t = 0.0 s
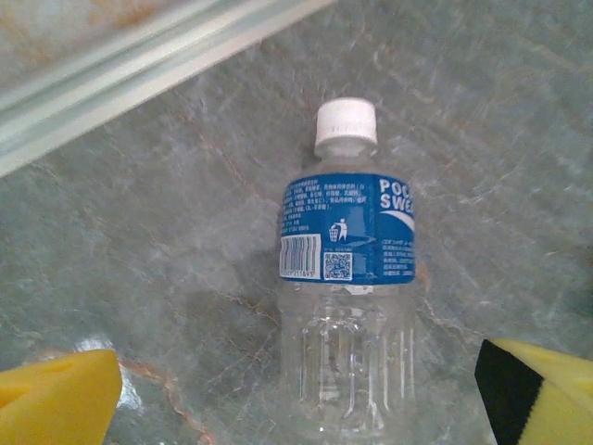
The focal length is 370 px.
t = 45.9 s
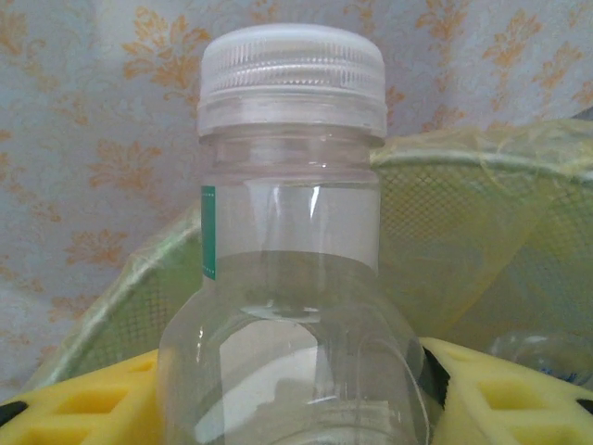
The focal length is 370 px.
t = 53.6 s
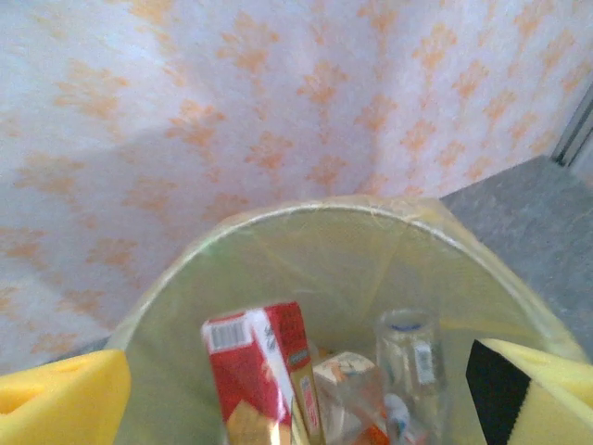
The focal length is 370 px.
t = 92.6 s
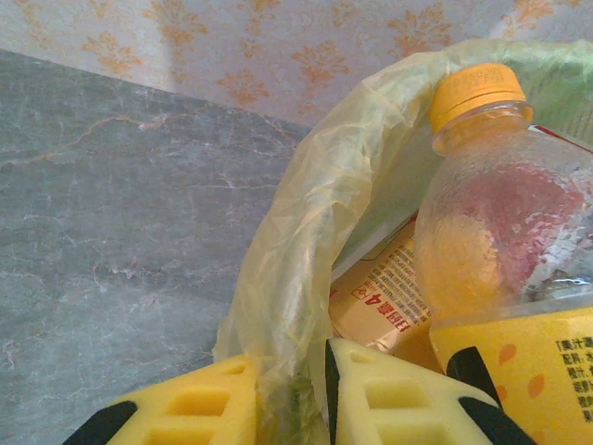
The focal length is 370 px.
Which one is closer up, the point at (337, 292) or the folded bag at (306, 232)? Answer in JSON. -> {"estimate": "folded bag at (306, 232)"}
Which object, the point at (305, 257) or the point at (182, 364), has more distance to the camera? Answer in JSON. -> {"estimate": "point at (182, 364)"}
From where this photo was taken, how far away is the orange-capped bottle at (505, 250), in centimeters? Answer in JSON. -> {"estimate_cm": 9.1}
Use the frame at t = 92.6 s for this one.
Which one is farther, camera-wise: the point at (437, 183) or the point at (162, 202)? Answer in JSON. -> {"estimate": "point at (162, 202)"}
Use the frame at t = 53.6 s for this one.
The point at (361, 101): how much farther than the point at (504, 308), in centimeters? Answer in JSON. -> {"estimate_cm": 20.2}
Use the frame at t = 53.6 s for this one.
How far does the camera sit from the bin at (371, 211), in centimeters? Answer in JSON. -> {"estimate_cm": 27.3}
